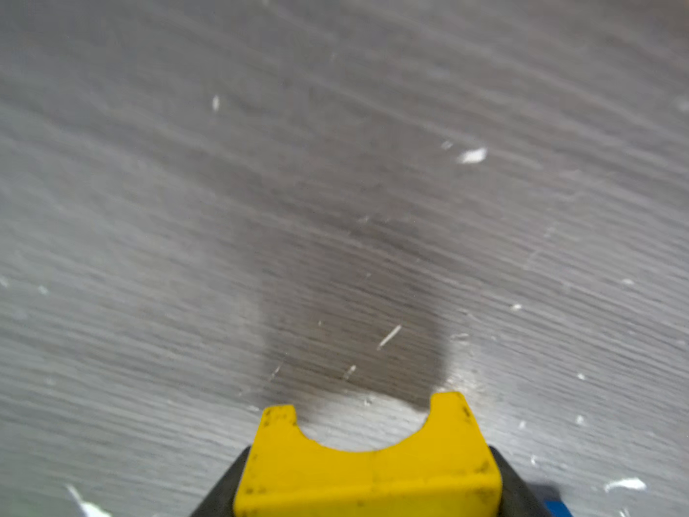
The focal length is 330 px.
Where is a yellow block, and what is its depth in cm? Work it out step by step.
Position in the image: (338, 514)
Edges: (234, 501), (499, 473)
Apparent size = sqrt((499 - 234)^2 + (501 - 473)^2) = 266 px
True size ≈ 5.6 cm
Depth = focal length * true size / apparent size = 330 * 5.6 / 266 = 6.9 cm
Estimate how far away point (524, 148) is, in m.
0.093
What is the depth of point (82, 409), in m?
0.108
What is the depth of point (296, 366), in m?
0.108
